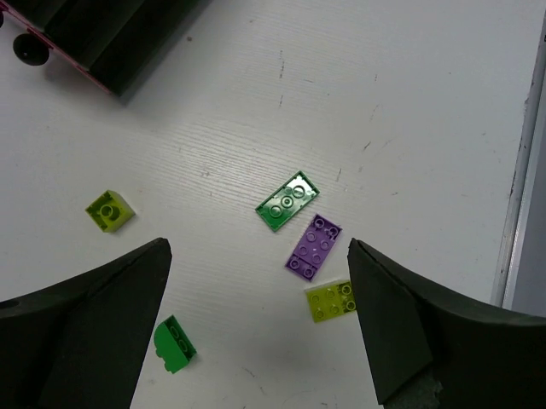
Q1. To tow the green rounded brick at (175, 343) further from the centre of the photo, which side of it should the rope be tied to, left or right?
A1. left

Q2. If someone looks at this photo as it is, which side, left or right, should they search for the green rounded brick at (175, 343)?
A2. left

